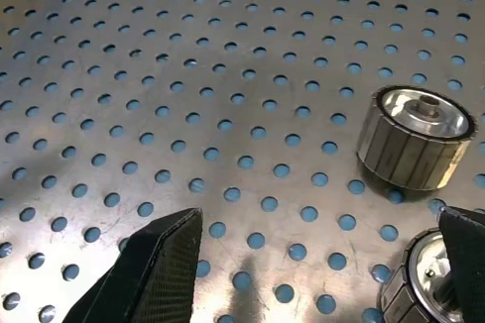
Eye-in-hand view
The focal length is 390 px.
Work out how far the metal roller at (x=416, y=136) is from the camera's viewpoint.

Roughly 13.3cm.

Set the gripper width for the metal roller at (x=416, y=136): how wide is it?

roughly 3.7cm

